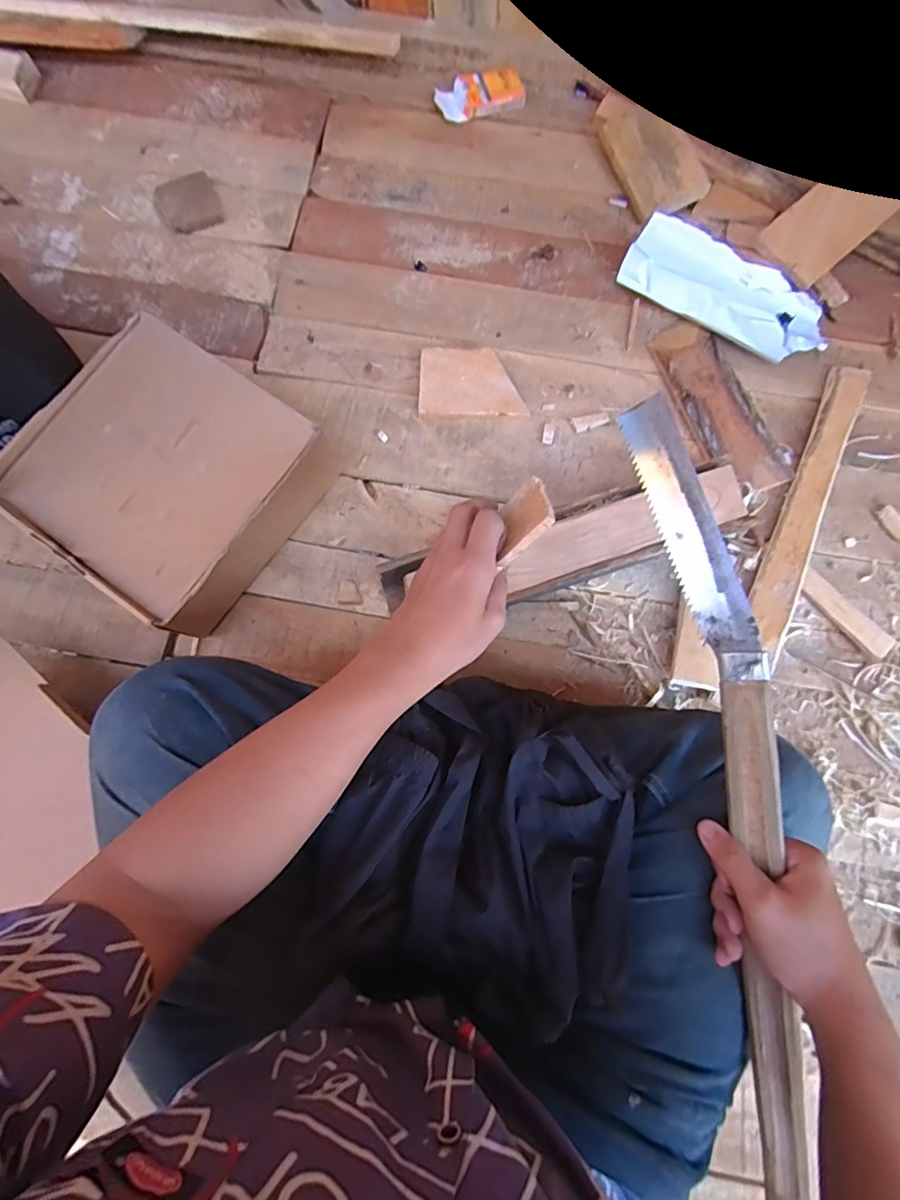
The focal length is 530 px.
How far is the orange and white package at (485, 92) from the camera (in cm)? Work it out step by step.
Endpoints: (435, 107), (522, 81)
Real size: about 13.1 cm
Size in pixels = sqrt((522 - 435)^2 + (107 - 81)^2) = 91 px
Distance = focal length * real size / size in pixels = 530 * 13.1 / 91 = 76.3 cm
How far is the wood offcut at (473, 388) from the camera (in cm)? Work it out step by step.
Endpoints: (417, 410), (528, 410)
Real size: about 14.0 cm
Size in pixels = 528 - 417 = 111 px
Distance = focal length * real size / size in pixels = 530 * 14.0 / 111 = 66.8 cm
